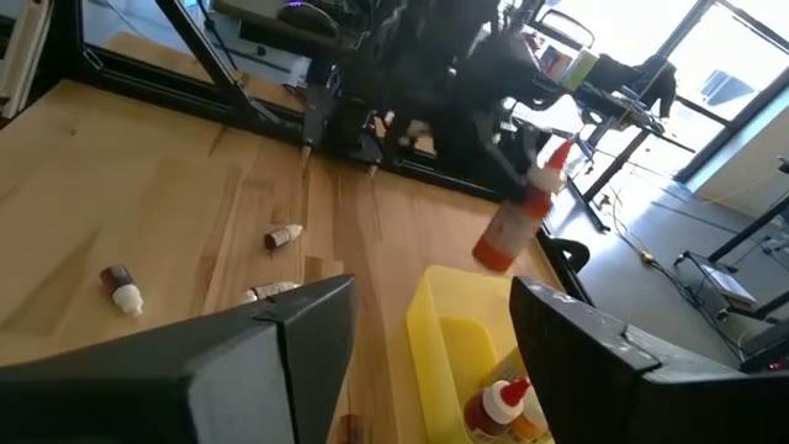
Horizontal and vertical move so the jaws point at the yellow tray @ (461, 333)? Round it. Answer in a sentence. In the wrist camera view, aligning the jaws with the yellow tray takes a move of 6 cm to the right and 23 cm down.
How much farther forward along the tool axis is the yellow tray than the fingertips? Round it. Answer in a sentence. The gripper's remaining advance to be level with the yellow tray is 29 cm.
